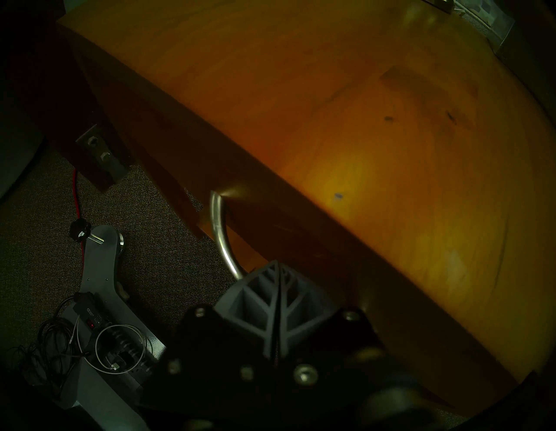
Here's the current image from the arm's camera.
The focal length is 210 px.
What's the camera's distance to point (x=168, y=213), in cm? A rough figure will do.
68 centimeters.

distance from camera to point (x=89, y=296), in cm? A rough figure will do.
44 centimeters.

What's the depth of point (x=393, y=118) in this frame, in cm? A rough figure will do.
7 centimeters.

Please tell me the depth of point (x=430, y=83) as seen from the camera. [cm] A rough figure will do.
9 centimeters.

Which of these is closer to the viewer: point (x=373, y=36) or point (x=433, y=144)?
Point (x=433, y=144).

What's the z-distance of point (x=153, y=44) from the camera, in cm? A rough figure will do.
8 centimeters.

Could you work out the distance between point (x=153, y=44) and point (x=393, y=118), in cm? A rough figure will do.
10 centimeters.

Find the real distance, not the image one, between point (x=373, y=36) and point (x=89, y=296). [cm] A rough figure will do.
68 centimeters.

